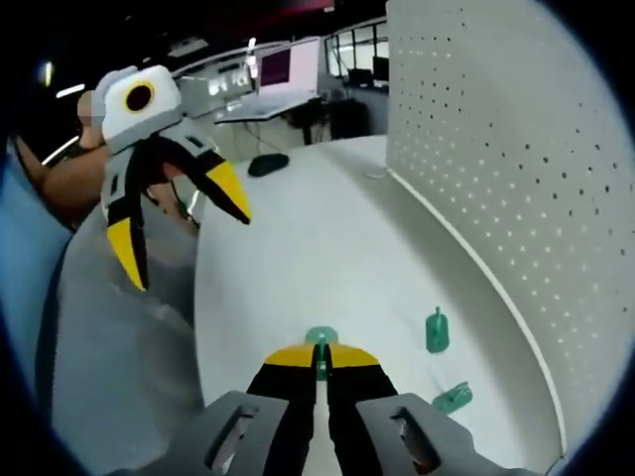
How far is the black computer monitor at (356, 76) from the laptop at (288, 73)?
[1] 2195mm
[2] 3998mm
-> 1
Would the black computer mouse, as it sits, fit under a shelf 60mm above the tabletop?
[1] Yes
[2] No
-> 1
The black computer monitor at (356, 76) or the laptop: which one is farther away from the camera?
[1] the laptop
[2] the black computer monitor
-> 2
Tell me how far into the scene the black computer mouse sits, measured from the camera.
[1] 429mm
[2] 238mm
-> 1
